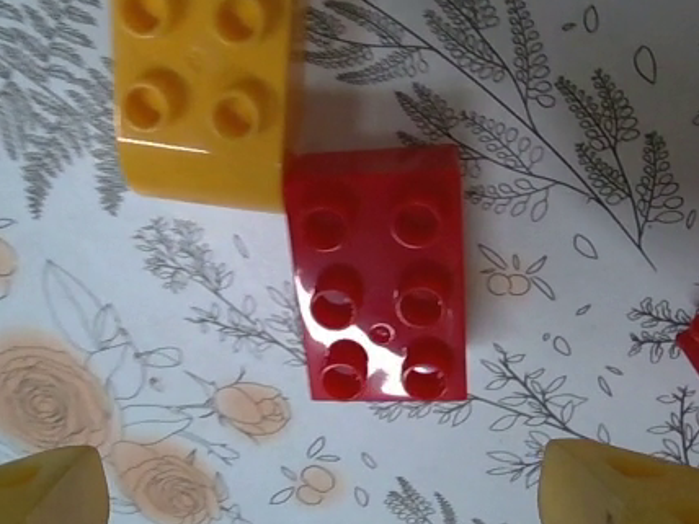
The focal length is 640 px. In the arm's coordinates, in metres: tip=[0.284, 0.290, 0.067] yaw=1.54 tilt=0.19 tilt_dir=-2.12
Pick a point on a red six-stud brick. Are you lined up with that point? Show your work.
Red six-stud brick: pixel (376, 270)
Where the gripper would land: (347, 361)
Gap right in the picture ≈ 0.005 m
Gap up in the picture ≈ 0.018 m
Picture right, in the arm's axes = (cos(yaw), sin(yaw)) = (cos(1.54), sin(1.54)) = (0.031, 1.000)
Picture up, in the arm's axes = (-sin(yaw), cos(yaw)) = (-1.000, 0.031)
Move = gap right · picture right + gap up · picture up = 0.005 · (0.031, 1.000) + 0.018 · (-1.000, 0.031) = (-0.018, 0.006) m
Goal = tip + move = (0.284, 0.290) + (-0.018, 0.006) = (0.266, 0.296) m
Distance to move = √((-0.018)² + 0.006²) = 0.019 m
Lined up (within 0.02 m)? 0.019 < 0.02, so yes
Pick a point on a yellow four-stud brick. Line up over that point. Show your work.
Yellow four-stud brick: pixel (208, 35)
Where the gripper would land: (347, 361)
Gap right in the picture ≈ -0.023 m
Gap up in the picture ≈ 0.060 m
Picture right, in the arm's axes = (cos(yaw), sin(yaw)) = (cos(1.54), sin(1.54)) = (0.031, 1.000)
Picture up, in the arm's axes = (-sin(yaw), cos(yaw)) = (-1.000, 0.031)
Move = gap right · picture right + gap up · picture up = -0.023 · (0.031, 1.000) + 0.060 · (-1.000, 0.031) = (-0.061, -0.021) m
Goal = tip + move = (0.284, 0.290) + (-0.061, -0.021) = (0.223, 0.269) m
Distance to move = √((-0.061)² + (-0.021)²) = 0.065 m
Lined up before moving (within 0.02 m)? 0.065 ≥ 0.02, so no
